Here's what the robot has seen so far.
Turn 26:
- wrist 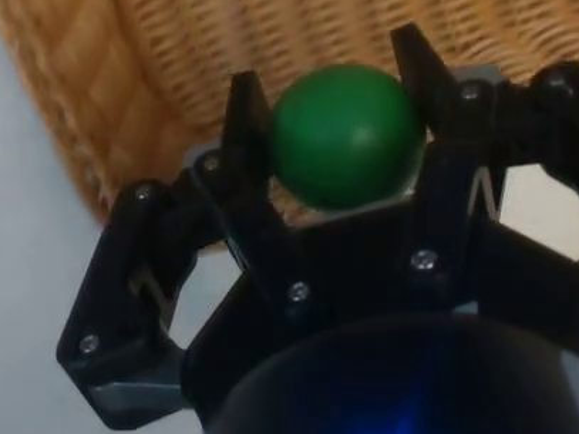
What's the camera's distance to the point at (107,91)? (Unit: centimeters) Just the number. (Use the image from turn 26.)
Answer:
32.5
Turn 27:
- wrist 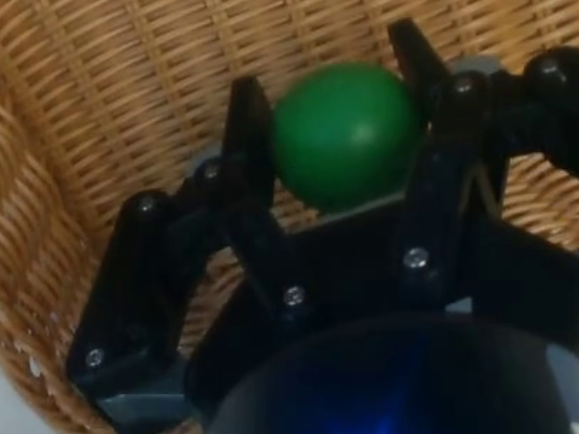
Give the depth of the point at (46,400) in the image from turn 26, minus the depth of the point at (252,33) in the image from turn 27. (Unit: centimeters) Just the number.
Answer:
16.6
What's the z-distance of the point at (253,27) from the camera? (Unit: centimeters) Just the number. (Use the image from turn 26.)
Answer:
34.5
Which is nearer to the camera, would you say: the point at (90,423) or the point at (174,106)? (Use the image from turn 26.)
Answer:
point at (174,106)
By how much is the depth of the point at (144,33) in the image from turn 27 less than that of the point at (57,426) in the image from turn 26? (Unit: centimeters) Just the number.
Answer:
17.7
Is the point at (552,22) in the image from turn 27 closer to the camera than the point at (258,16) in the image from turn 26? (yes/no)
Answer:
Yes
